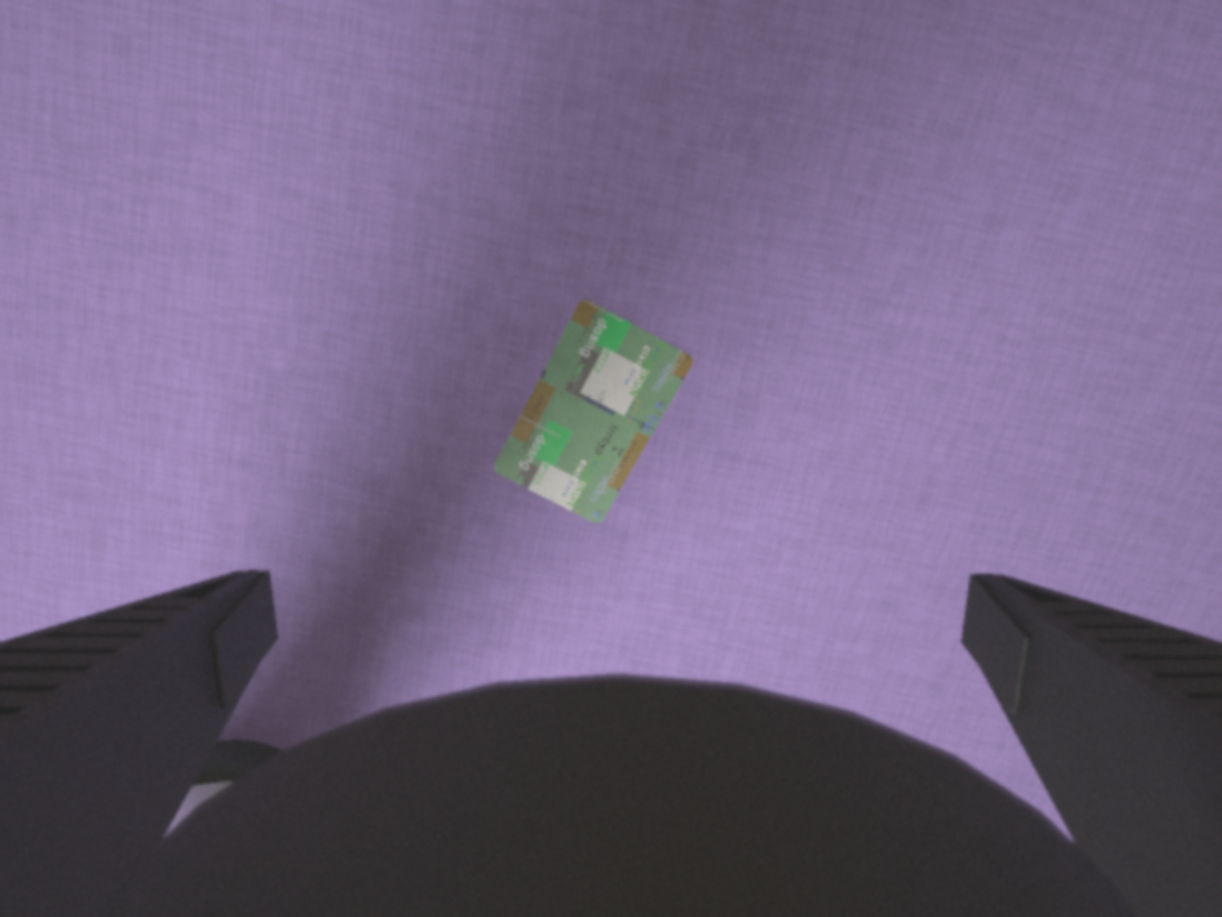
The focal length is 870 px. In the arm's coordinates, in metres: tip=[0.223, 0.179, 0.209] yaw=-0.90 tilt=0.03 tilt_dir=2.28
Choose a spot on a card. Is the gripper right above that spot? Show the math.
Card: at (592, 411)
Going straight down, the gripper lands at: (634, 338)
Error right in the picture ≈ -0.018 m
Error up in the picture ≈ -0.032 m
Picture right, in the arm's axes = (cos(yaw), sin(yaw)) = (cos(-0.90), sin(-0.90)) = (0.622, -0.783)
Picture up, in the arm's axes = (-sin(yaw), cos(yaw)) = (0.783, 0.622)
Move = error right × picture right + error up × picture up = -0.018 × (0.622, -0.783) + (-0.032) × (0.783, 0.622) = (-0.036, -0.006) m
Target = tip + move = (0.223, 0.179) + (-0.036, -0.006) = (0.187, 0.173) m
Length of the move = √((-0.036)² + (-0.006)²) = 0.036 m
Lined up (within 0.02 m)? 0.036 ≥ 0.02, so no
